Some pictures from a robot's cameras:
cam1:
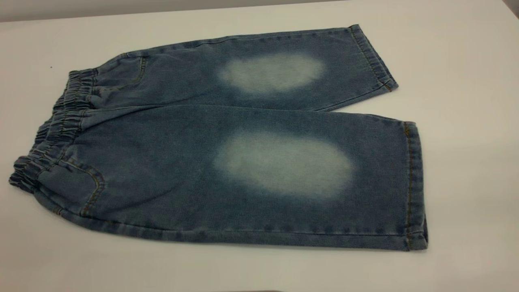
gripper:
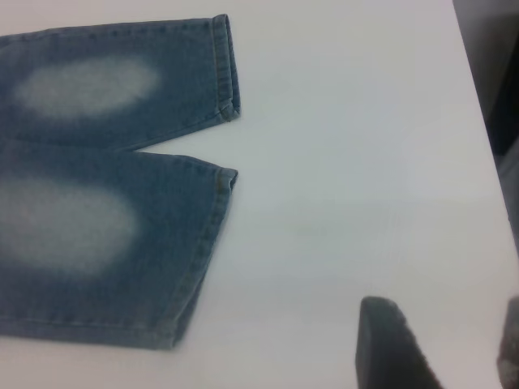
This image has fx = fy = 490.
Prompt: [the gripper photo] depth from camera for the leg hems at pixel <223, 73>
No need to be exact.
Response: 590 mm, roughly.

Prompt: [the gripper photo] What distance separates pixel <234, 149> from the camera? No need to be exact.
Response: I'd say 529 mm.

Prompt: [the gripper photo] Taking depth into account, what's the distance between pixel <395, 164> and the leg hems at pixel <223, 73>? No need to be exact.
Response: It's about 232 mm.

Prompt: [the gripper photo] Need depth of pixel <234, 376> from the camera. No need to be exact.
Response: Close to 401 mm.

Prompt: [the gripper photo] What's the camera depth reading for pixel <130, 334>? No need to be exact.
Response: Maybe 419 mm.

